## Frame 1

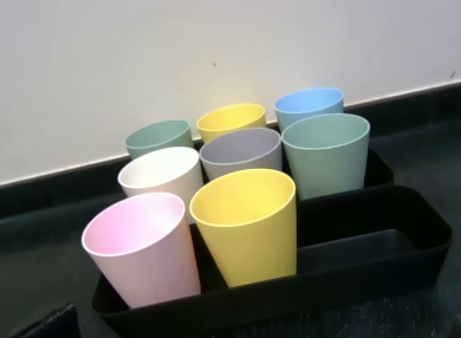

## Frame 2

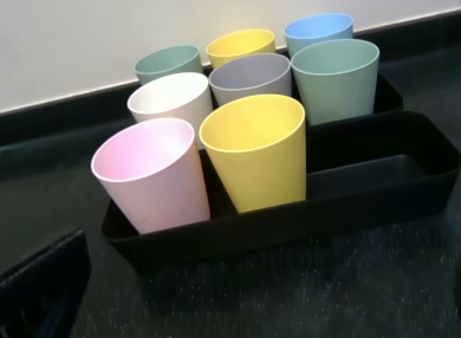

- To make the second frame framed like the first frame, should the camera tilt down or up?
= up
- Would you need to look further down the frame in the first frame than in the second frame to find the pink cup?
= yes
